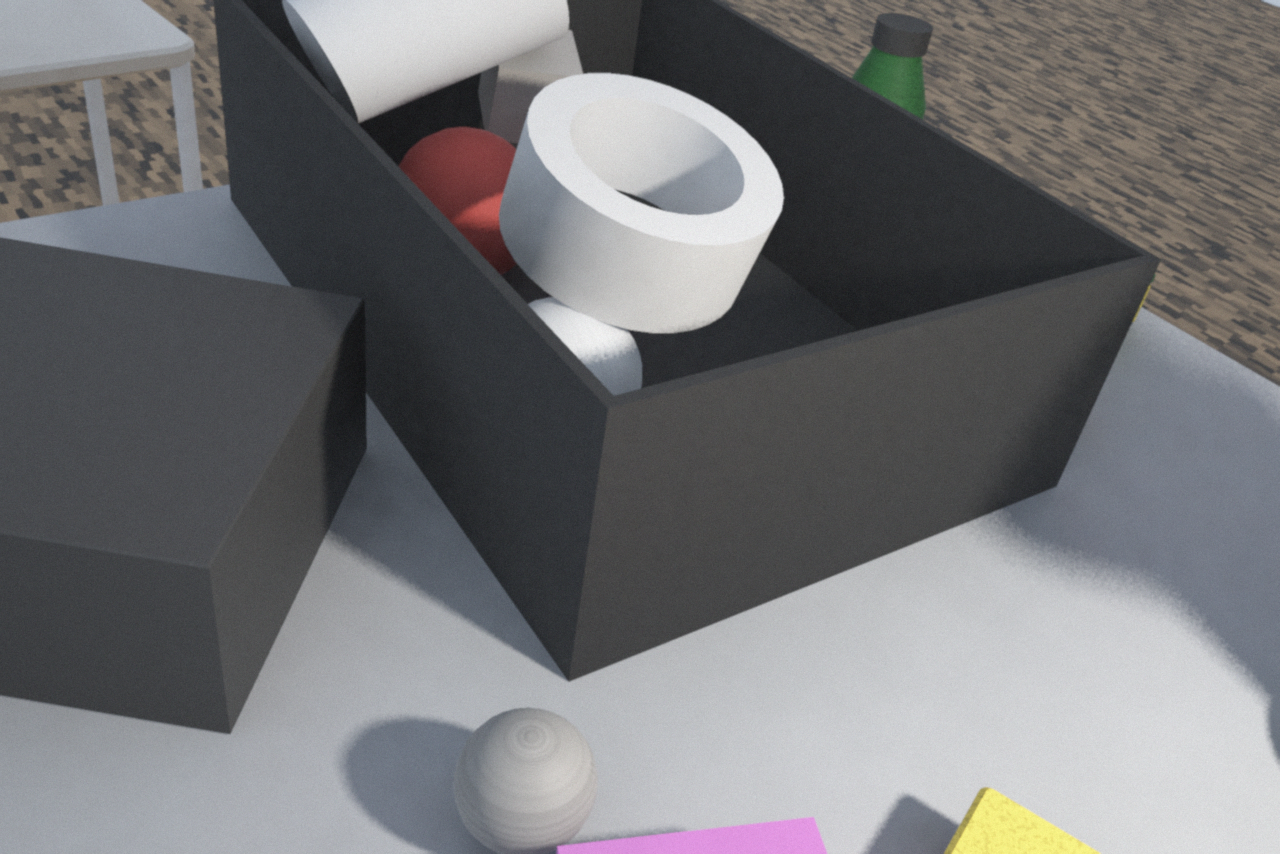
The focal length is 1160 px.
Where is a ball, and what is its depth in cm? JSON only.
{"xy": [525, 782], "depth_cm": 32.5}
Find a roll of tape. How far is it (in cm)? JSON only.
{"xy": [621, 236], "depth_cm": 43.8}
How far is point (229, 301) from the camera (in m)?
0.430
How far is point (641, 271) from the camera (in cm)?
44.8
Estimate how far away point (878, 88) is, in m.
0.613
